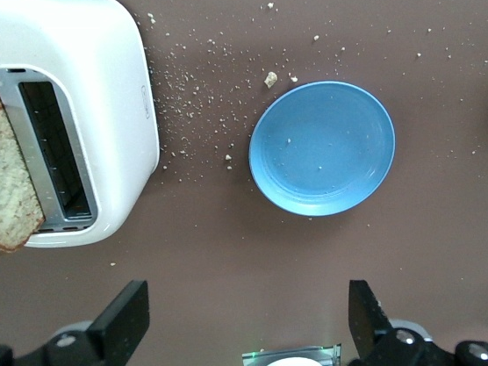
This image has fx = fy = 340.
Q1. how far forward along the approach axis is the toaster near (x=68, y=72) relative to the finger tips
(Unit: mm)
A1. 100 mm.

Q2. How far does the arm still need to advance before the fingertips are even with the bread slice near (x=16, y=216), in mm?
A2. 110 mm.

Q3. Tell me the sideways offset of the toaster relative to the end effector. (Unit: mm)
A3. 143 mm to the left.

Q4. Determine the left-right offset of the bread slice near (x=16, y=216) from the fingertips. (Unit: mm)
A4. 198 mm to the left.

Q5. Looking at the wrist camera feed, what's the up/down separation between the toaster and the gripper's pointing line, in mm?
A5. 119 mm up.

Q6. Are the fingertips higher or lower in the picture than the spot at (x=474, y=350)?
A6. Higher.

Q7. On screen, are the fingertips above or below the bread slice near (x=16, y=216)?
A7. Below.

